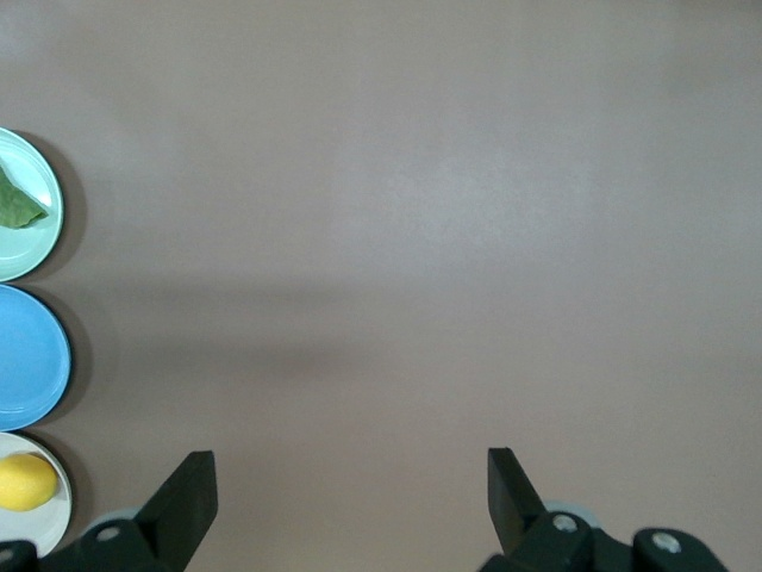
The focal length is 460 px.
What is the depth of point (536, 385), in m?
0.62
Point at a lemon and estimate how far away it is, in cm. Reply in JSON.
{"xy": [24, 482], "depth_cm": 59.0}
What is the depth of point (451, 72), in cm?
58.1
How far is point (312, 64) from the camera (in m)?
0.58
